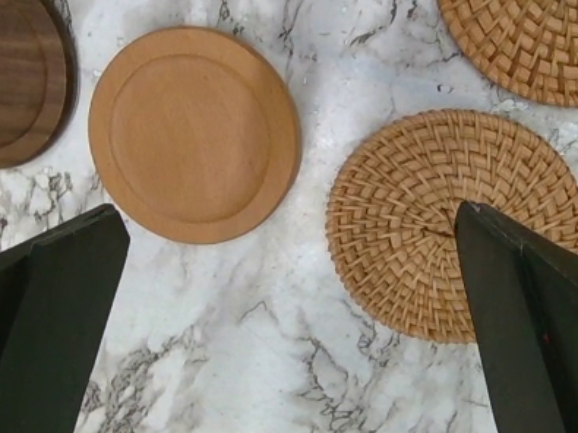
the woven coaster @ <401, 187> horizontal side vs hand: Right.
the smooth light wooden coaster @ <196, 133> horizontal side vs hand: Left.
remaining gripper advance to the smooth light wooden coaster @ <196, 133>: 7 centimeters.
gripper advance needed to reach the woven coaster @ <401, 187>: 5 centimeters.
